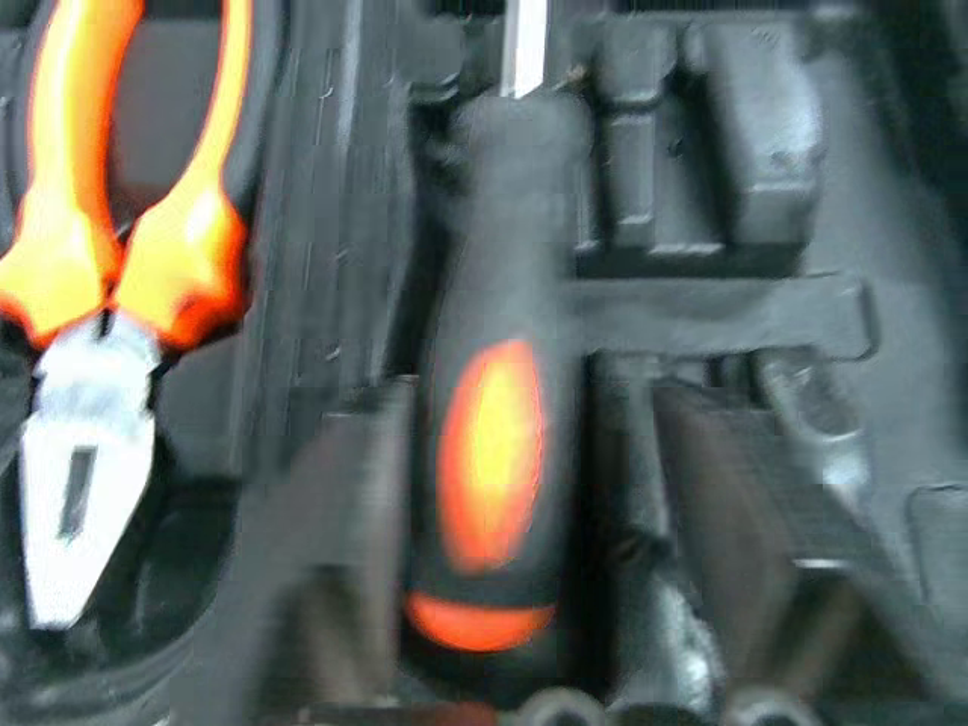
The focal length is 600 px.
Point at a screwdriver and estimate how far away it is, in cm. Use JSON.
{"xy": [499, 381], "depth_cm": 9.1}
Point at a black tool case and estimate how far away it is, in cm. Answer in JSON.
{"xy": [772, 226], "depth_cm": 11.3}
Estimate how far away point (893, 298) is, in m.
0.125
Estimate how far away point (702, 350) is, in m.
0.119
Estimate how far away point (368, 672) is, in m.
0.075
